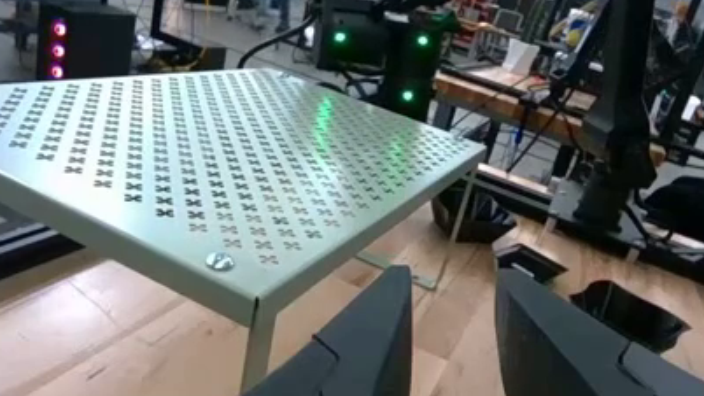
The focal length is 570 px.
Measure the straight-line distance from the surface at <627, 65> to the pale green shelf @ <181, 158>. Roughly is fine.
Close to 55 centimetres.
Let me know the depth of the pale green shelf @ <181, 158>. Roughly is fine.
28 centimetres.
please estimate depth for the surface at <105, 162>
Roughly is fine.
I'd say 25 centimetres.
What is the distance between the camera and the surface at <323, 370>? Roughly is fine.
About 7 centimetres.
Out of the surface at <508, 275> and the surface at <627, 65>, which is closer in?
The surface at <508, 275>, by the look of it.
